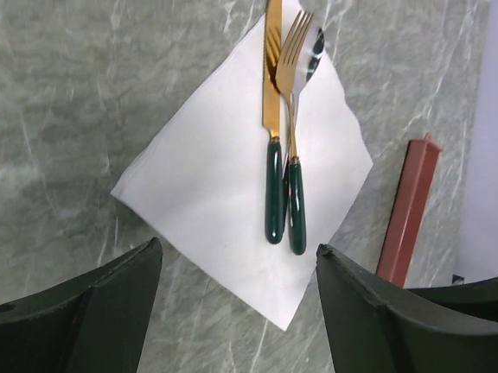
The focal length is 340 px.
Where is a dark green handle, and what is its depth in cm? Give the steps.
Location: (274, 185)
Opposite edges: (274, 142), (274, 243)
Size in pixels = 243 - 142 = 101 px
True size ≈ 8.2 cm
Depth = focal length × true size / size in pixels = 340 × 8.2 / 101 = 27.6 cm
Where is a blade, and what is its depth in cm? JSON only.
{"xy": [271, 104], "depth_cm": 25.7}
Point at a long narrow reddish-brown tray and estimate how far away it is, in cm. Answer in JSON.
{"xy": [422, 154], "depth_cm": 40.3}
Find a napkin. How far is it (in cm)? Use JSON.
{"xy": [195, 185], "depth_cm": 23.1}
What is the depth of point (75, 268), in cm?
19.0
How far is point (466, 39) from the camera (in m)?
0.481
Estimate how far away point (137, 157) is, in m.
0.201
